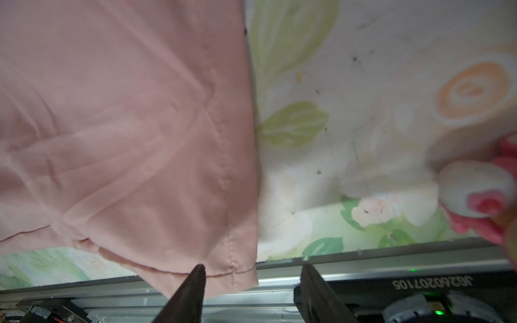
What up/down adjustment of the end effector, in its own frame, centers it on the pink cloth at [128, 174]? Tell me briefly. It's 3.5 cm up in the gripper's frame.
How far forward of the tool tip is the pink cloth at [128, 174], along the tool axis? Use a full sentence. For the fingertips to be even with the pink cloth at [128, 174], the arm must advance 3.9 cm.
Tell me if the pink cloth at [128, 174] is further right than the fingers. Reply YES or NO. NO
